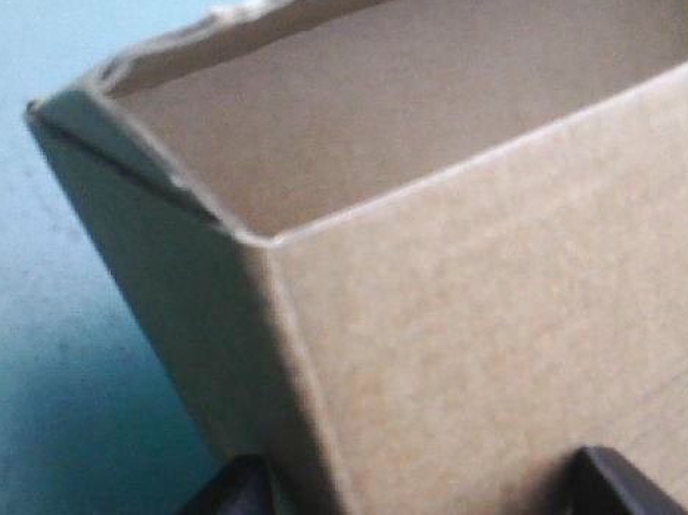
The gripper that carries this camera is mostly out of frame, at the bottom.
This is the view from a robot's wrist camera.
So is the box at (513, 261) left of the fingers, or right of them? Right
